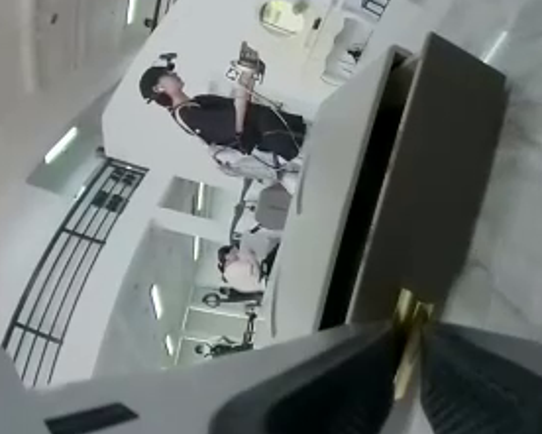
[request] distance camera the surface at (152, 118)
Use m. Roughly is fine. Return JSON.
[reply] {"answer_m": 4.51}
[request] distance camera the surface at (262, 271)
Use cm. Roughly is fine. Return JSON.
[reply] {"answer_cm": 318}
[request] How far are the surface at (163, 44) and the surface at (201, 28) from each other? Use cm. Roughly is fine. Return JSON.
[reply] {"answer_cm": 55}
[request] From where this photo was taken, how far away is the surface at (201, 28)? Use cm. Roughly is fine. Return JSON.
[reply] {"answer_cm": 353}
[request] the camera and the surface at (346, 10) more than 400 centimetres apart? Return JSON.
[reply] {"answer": false}
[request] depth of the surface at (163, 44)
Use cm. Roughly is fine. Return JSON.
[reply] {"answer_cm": 372}
